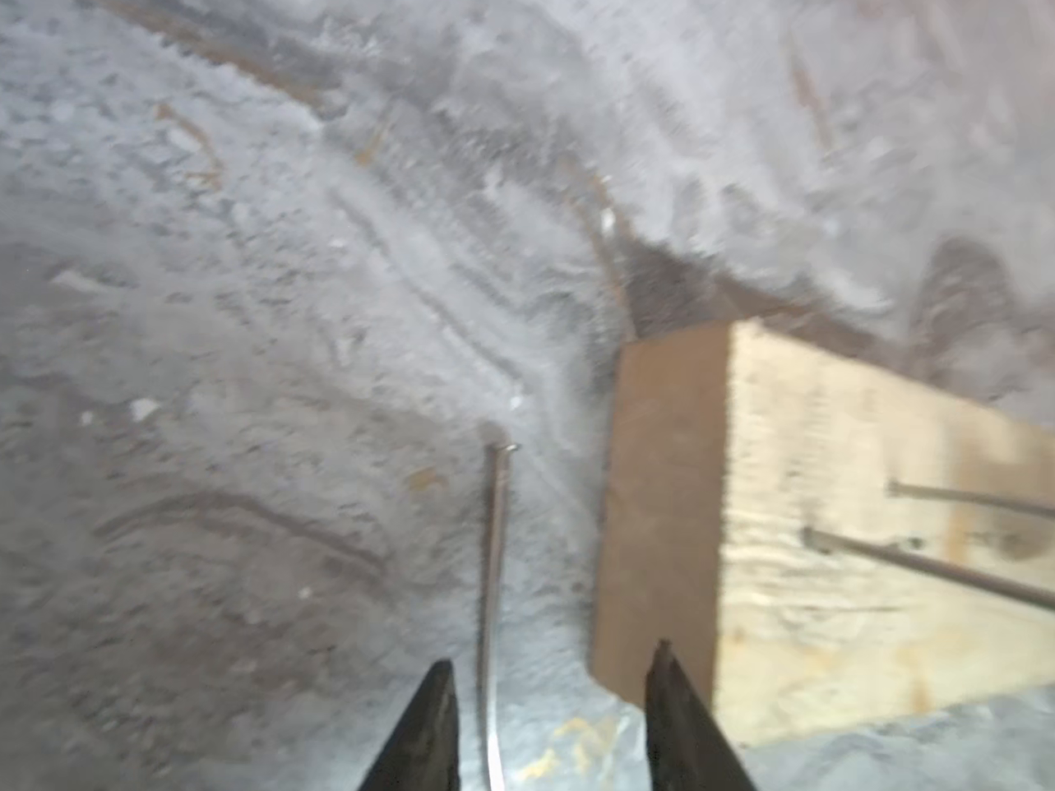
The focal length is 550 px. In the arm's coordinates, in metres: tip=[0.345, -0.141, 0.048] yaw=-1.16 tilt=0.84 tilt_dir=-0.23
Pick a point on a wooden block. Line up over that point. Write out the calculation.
Wooden block: pixel (767, 432)
Spot straight below the gripper: (479, 636)
Error right in the image ≈ 0.045 m
Error up in the image ≈ 0.040 m
Image right, in the arm's axes = (cos(yaw), sin(yaw)) = (cos(-1.16), sin(-1.16)) = (0.399, -0.917)
Image up, in the arm's axes = (-sin(yaw), cos(yaw)) = (0.917, 0.399)
Move = error right · image right + error up · image up = 0.045 · (0.399, -0.917) + 0.040 · (0.917, 0.399) = (0.055, -0.025) m
Goal = tip + move = (0.345, -0.141) + (0.055, -0.025) = (0.400, -0.166) m
Length of the move = √(0.055² + (-0.025)²) = 0.060 m
Lined up before moving (within 0.02 m)? 0.060 ≥ 0.02, so no
